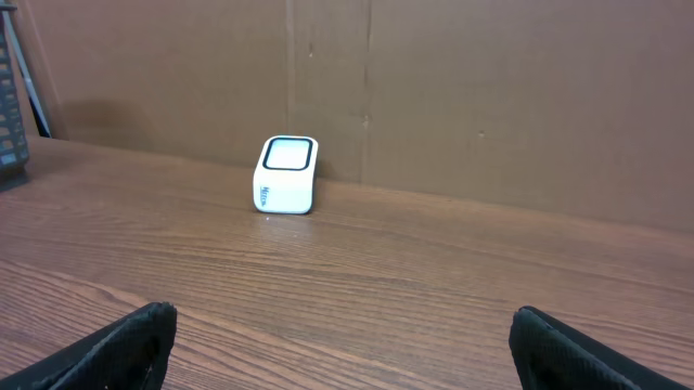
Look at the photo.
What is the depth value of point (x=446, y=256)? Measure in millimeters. Approximately 453 millimeters.
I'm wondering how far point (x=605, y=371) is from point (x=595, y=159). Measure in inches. 22.6 inches
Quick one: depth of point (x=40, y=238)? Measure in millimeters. 456 millimeters from the camera.
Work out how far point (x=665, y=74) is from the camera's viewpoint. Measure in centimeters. That's 46.1 centimeters.
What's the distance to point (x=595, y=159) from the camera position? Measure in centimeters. Depth: 52.4 centimeters.
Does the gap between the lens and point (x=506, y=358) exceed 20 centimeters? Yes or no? yes
